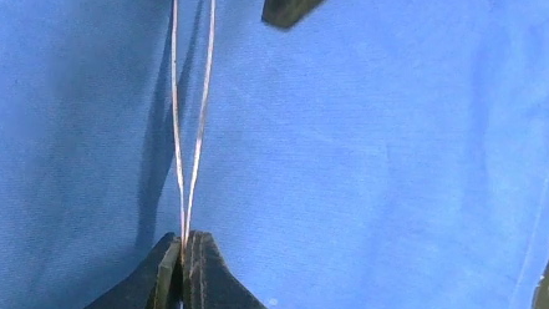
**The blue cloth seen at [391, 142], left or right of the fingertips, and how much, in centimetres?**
Maybe 8.4 cm right.

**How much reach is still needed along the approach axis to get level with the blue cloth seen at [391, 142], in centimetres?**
Around 6.2 cm to go.

